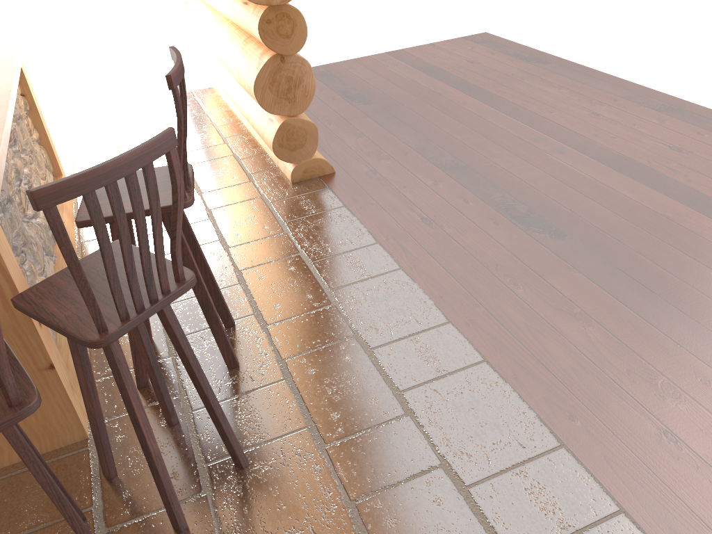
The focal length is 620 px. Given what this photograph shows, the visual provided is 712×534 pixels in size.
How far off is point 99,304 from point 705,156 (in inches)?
156

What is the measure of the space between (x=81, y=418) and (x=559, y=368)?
1.97m

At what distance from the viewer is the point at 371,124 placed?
511 cm

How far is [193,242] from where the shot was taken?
269cm

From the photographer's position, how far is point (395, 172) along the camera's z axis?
431cm

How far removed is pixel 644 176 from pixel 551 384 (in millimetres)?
2061

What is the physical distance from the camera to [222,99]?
5968mm

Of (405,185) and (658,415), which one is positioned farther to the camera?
(405,185)

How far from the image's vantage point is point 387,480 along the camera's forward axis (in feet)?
7.25

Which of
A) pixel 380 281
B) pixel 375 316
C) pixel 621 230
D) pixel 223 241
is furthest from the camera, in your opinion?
pixel 223 241

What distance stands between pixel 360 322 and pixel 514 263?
3.01 ft

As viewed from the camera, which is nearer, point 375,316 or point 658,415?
point 658,415

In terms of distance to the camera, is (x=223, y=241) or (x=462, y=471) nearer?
(x=462, y=471)

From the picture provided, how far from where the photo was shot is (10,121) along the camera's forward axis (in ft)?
6.65

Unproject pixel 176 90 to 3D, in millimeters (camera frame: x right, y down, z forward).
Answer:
(-600, -590, 2058)

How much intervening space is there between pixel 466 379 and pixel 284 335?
0.89 m

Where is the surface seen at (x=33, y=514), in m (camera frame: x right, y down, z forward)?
(-1.16, 0.89, 2.21)

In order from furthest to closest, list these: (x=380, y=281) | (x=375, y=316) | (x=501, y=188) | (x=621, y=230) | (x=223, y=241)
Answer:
(x=501, y=188), (x=223, y=241), (x=621, y=230), (x=380, y=281), (x=375, y=316)

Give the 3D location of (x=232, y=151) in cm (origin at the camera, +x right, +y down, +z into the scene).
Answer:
(-97, -91, 486)

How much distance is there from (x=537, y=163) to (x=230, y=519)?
313 cm

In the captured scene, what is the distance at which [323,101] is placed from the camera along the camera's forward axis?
5672mm

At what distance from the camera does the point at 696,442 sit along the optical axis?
7.33 ft

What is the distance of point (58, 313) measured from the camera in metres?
1.75
